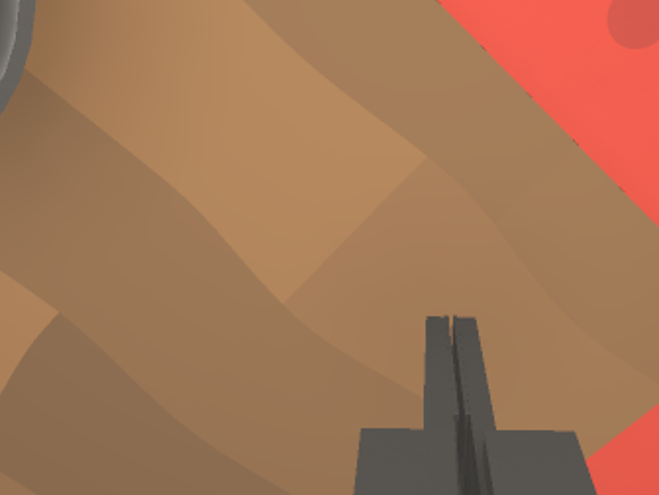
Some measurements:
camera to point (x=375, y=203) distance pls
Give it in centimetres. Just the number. 16.5
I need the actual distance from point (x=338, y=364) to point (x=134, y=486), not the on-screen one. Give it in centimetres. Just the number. 7.0
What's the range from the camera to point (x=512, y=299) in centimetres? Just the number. 17.0
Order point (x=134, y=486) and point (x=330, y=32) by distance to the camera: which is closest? point (x=330, y=32)
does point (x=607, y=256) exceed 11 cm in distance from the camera yep
